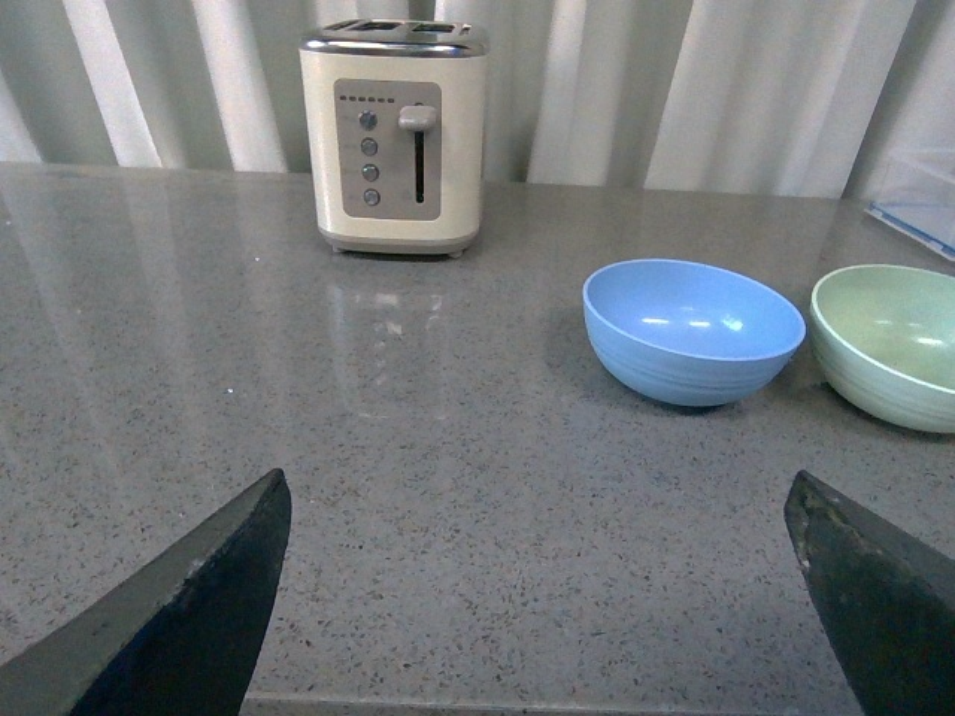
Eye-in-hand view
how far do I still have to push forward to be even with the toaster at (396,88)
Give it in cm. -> 43.5 cm
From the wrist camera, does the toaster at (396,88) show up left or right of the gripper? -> left
